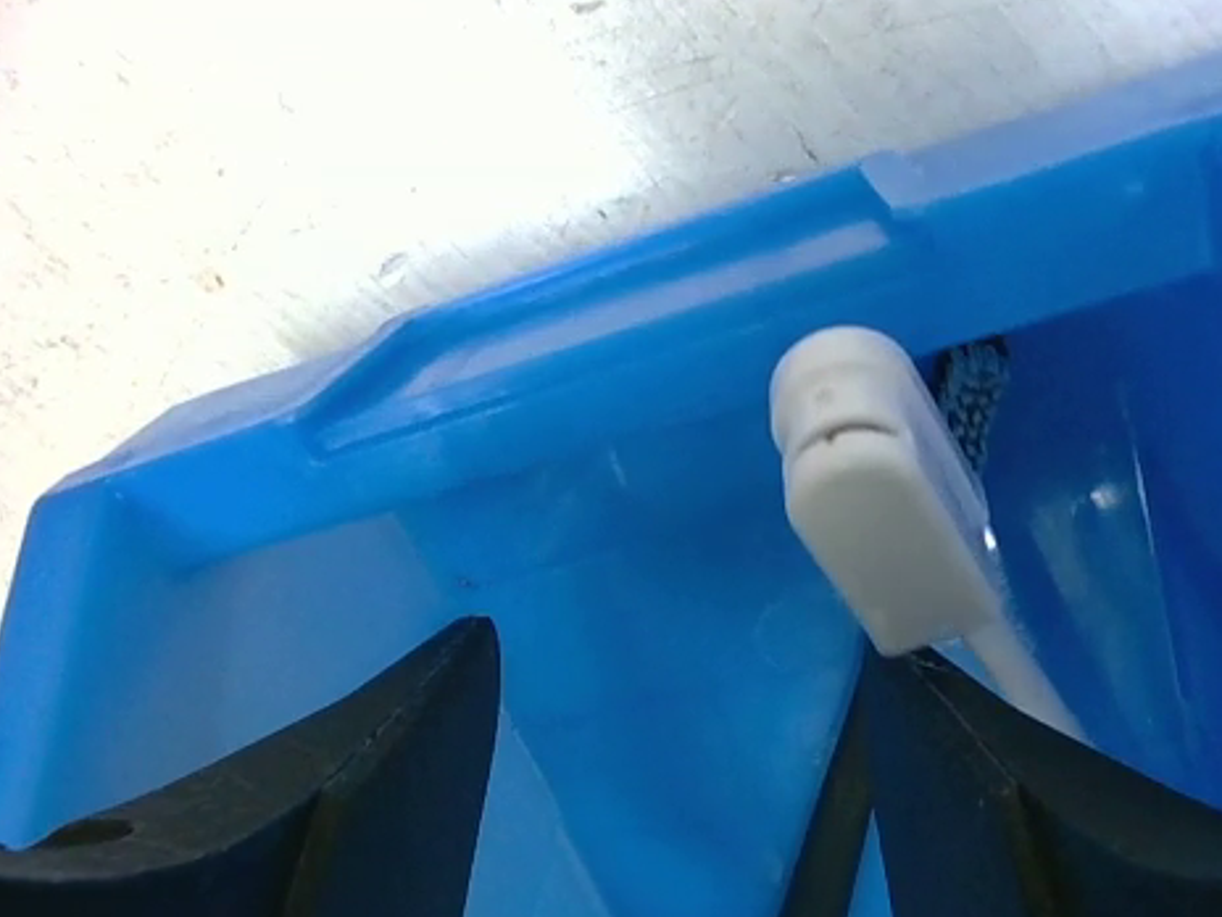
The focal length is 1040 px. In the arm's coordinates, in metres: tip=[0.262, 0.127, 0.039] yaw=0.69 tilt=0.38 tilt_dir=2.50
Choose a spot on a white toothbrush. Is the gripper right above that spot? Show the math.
White toothbrush: at (873, 486)
Where the gripper would land: (697, 528)
Gap right in the image ≈ 0.023 m
Gap up in the image ≈ 0.045 m
Image right, in the arm's axes = (cos(yaw), sin(yaw)) = (cos(0.69), sin(0.69)) = (0.771, 0.637)
Image up, in the arm's axes = (-sin(yaw), cos(yaw)) = (-0.637, 0.771)
Move = gap right * image right + gap up * image up = 0.023 * (0.771, 0.637) + 0.045 * (-0.637, 0.771) = (-0.011, 0.049) m
Goal = tip + move = (0.262, 0.127) + (-0.011, 0.049) = (0.251, 0.176) m
Length of the move = sqrt((-0.011)^2 + 0.049^2) = 0.050 m
Lined up (within 0.02 m)? 0.050 >= 0.02, so no
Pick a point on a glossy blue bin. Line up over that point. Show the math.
Glossy blue bin: at (596, 367)
Where the gripper would land: (697, 528)
Gap right in the image ≈ -0.007 m
Gap up in the image ≈ 0.048 m
Image right, in the arm's axes = (cos(yaw), sin(yaw)) = (cos(0.69), sin(0.69)) = (0.771, 0.637)
Image up, in the arm's axes = (-sin(yaw), cos(yaw)) = (-0.637, 0.771)
Move = gap right * image right + gap up * image up = -0.007 * (0.771, 0.637) + 0.048 * (-0.637, 0.771) = (-0.036, 0.033) m
Goal = tip + move = (0.262, 0.127) + (-0.036, 0.033) = (0.226, 0.160) m
Length of the move = sqrt((-0.036)^2 + 0.033^2) = 0.049 m
Lined up before the move (within 0.02 m)? 0.049 >= 0.02, so no
